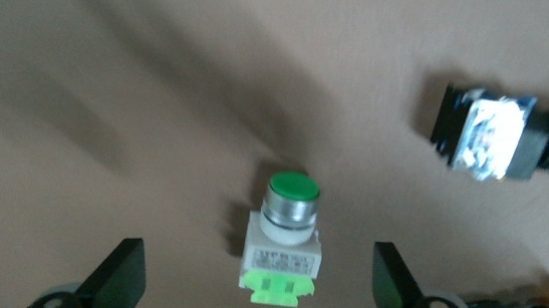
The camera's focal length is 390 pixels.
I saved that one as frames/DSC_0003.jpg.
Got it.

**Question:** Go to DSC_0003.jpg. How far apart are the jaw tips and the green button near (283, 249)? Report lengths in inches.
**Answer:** Estimated at 0.9 inches.

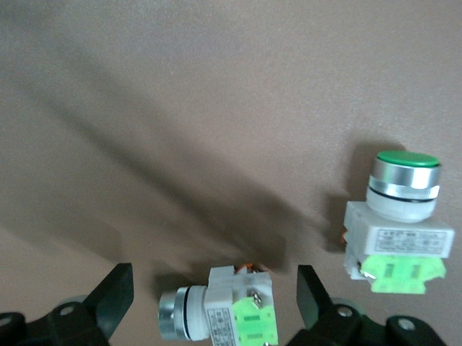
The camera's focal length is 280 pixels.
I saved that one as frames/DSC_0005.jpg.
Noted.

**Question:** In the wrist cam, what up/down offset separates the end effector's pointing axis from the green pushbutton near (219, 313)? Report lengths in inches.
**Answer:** Jog 0.2 inches down.

